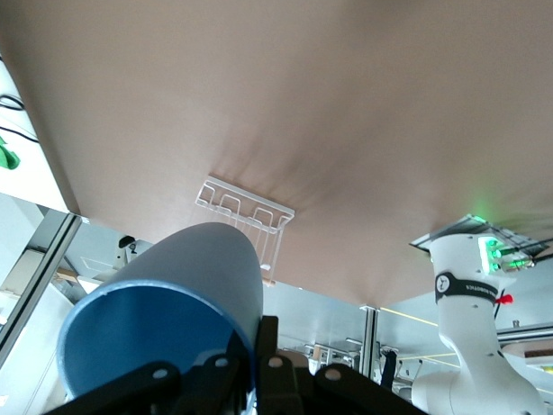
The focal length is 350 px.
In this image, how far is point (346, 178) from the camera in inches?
27.77

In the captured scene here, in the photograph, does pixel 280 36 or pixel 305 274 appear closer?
pixel 280 36

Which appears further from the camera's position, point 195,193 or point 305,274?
point 305,274

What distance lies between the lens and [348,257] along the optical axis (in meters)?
1.04

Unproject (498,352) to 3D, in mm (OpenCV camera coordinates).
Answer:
(415, 271, 636)

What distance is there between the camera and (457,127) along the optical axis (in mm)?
536

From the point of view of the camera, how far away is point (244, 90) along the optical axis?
0.56 m

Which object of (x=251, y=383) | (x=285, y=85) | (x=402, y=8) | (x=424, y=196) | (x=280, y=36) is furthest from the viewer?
(x=424, y=196)

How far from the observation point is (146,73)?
571mm

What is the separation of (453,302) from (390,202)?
24.3cm

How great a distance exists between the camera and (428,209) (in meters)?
0.74

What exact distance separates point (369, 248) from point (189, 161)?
1.745 feet

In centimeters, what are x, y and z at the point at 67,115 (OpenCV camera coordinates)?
(-42.3, -18.7, 71.0)

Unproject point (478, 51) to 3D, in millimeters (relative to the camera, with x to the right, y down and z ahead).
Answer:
(252, -194, 427)

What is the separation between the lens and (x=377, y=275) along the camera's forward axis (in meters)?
1.11

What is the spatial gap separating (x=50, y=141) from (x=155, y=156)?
0.26 m

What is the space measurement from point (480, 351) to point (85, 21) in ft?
2.81

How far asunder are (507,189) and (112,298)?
694mm

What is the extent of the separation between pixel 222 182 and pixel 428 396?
0.61 metres

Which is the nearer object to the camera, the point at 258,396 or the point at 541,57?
the point at 258,396

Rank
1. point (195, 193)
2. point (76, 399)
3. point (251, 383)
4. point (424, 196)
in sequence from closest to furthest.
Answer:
point (76, 399) → point (251, 383) → point (424, 196) → point (195, 193)

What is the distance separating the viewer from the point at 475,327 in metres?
0.67

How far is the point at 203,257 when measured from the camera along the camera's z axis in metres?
0.15
